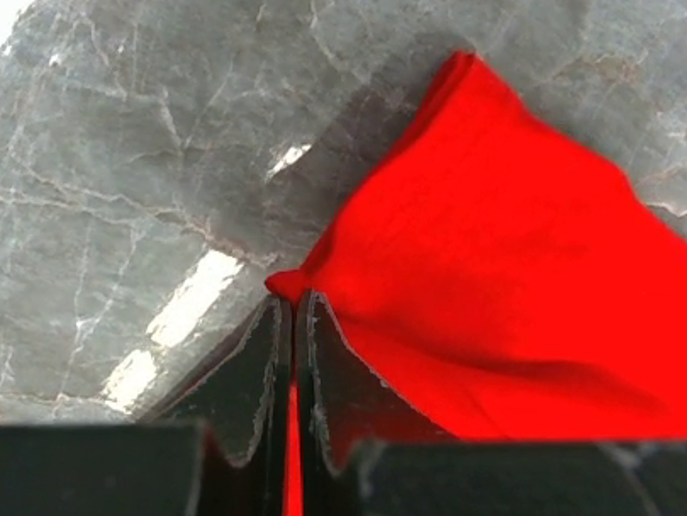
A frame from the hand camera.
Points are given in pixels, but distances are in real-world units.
[request] Straight-line distance, the point at (55, 65) to the point at (564, 34)? Reply in plain English.
[reply] The distance of the point at (55, 65) from the point at (564, 34) is about 0.131 m.
[request] Could you work out the distance between the point at (513, 260) and the point at (279, 321)? Reply in plain English.
[reply] The direct distance between the point at (513, 260) and the point at (279, 321) works out to 0.104 m.
[request] Estimate, in the real 3D scene, the distance from the point at (674, 100) to the point at (424, 274). Reply in plain English.
[reply] The estimated distance from the point at (424, 274) to the point at (674, 100) is 0.090 m.
[request] Need to know the nearer one: the point at (279, 321) or the point at (424, 274). Reply in plain English.
[reply] Between the point at (279, 321) and the point at (424, 274), the one closer to the camera is the point at (279, 321).
[request] Tell me how far into the scene the point at (513, 260) sits, measured from the camera. Reply in plain English.
[reply] The image puts the point at (513, 260) at a depth of 0.203 m.
[request] I want the one farther from the camera, the point at (55, 65) or the point at (496, 216). Reply in plain English.
[reply] As for the point at (55, 65) and the point at (496, 216), the farther away is the point at (496, 216).
